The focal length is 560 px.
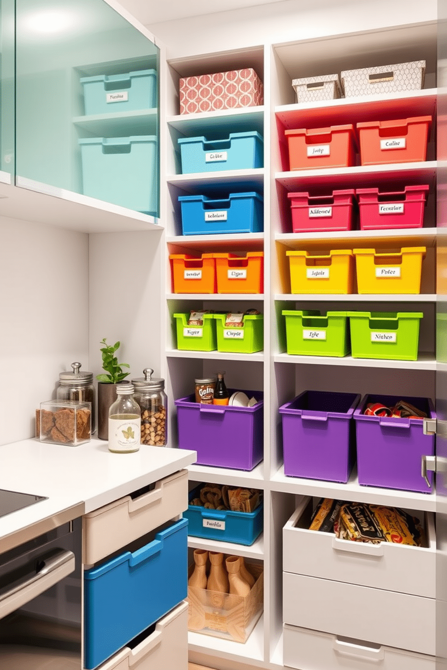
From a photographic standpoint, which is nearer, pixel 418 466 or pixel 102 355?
pixel 418 466

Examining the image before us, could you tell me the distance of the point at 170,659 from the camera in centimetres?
174

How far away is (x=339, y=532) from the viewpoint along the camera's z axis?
205 centimetres

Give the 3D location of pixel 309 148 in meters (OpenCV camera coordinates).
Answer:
(0.33, -0.71, 2.13)

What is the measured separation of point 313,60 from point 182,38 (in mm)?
528

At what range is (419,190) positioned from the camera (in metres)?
1.98

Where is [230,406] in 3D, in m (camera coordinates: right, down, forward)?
(0.03, 0.28, 2.21)

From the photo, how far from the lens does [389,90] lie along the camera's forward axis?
2020mm

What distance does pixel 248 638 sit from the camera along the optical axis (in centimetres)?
222

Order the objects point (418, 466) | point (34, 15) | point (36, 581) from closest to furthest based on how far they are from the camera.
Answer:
point (36, 581) < point (34, 15) < point (418, 466)

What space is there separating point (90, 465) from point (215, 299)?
92 centimetres

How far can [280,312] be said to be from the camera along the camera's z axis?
229 centimetres

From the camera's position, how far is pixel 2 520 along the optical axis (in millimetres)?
1225

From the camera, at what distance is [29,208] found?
1.81m

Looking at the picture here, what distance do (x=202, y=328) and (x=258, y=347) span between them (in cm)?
24

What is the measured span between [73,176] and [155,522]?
1.08m

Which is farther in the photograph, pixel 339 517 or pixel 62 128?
pixel 339 517

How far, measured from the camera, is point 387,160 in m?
2.03

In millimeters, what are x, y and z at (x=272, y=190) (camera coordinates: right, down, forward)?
(188, -554, 2156)

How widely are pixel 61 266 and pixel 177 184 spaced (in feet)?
1.92

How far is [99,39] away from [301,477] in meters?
1.71

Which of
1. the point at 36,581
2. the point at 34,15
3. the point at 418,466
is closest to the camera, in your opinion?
the point at 36,581
